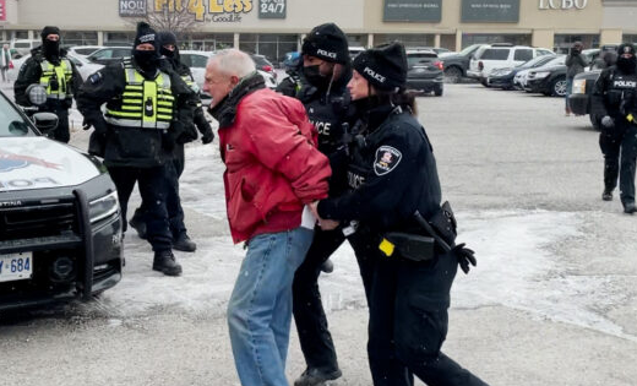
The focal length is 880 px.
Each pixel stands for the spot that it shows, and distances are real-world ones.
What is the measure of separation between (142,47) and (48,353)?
8.96ft

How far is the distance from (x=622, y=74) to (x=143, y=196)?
18.9 feet

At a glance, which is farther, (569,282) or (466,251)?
(569,282)

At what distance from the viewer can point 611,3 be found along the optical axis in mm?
58686

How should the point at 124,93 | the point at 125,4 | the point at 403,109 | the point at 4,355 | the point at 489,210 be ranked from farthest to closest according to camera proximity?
the point at 125,4 → the point at 489,210 → the point at 124,93 → the point at 4,355 → the point at 403,109

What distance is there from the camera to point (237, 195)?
3.91m

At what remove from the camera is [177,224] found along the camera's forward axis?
7.64 m

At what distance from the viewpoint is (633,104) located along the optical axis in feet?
31.6

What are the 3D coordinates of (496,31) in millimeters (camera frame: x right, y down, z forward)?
(11496, -10466, 57593)

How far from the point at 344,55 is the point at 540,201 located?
614 centimetres

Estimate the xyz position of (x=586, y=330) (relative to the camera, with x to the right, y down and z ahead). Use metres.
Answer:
(1.70, 0.87, 5.73)

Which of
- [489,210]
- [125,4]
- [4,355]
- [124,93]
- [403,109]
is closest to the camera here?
[403,109]

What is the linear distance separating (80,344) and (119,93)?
7.58 feet

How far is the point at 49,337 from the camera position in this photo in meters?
5.34

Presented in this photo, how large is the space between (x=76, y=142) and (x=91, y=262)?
10666mm

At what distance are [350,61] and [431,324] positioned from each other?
1.51 metres

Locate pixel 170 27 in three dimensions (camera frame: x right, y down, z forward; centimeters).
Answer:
(-799, -895, 4720)

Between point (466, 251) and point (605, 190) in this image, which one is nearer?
point (466, 251)

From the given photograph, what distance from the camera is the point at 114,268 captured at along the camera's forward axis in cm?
573

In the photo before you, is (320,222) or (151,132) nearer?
(320,222)

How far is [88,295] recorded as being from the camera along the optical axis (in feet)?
17.7

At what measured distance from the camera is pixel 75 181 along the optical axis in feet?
18.1

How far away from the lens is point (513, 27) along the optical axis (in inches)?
2261
